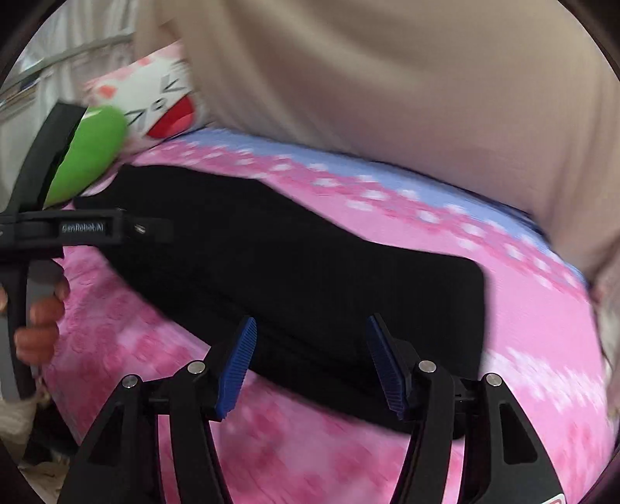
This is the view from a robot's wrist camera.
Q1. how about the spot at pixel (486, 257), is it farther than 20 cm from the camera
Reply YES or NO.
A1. YES.

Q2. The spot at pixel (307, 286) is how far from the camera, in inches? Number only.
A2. 9.0

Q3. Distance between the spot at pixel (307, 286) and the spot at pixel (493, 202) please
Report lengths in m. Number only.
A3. 0.467

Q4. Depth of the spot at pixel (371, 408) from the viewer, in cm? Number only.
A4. 15.6

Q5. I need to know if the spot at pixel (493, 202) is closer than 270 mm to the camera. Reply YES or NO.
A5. NO.

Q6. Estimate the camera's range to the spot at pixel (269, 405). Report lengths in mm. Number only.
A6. 158

